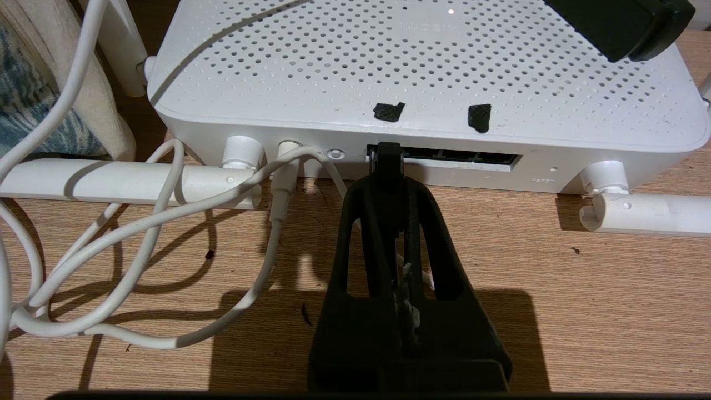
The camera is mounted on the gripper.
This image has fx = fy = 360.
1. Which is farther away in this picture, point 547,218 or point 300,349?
That would be point 547,218.
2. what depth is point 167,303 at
125 mm, roughly.
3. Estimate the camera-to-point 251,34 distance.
Close to 134 mm.
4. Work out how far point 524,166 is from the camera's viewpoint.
About 130 mm from the camera.
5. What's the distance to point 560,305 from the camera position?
The depth is 126 mm.
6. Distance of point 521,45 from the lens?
Close to 132 mm.
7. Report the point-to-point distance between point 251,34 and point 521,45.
Approximately 101 mm.
